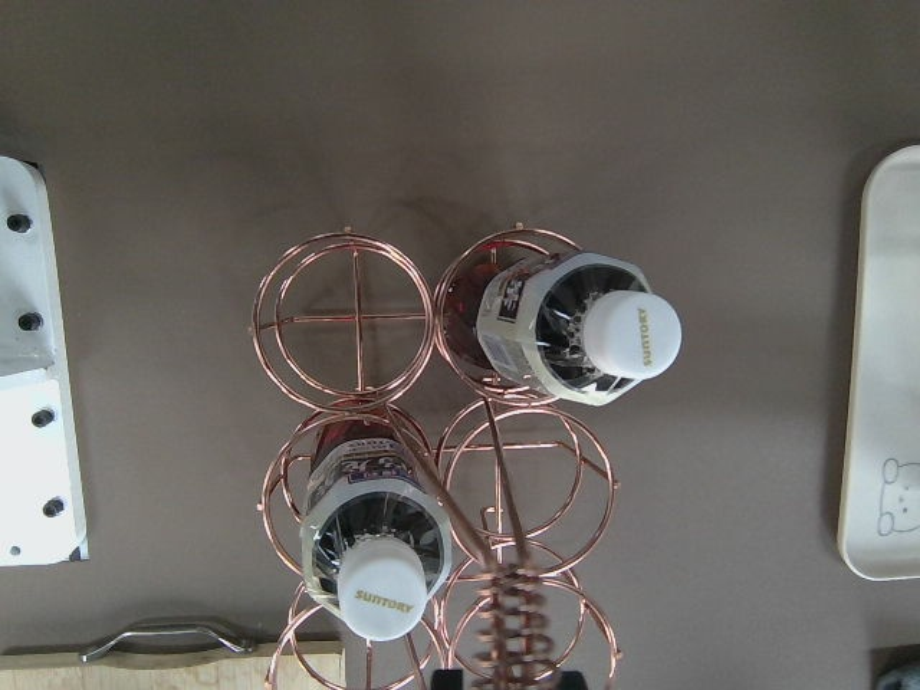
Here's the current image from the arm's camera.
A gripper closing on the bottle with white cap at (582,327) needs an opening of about 60 mm.
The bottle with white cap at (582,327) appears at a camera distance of 247 mm.
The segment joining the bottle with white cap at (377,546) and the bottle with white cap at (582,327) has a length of 109 mm.
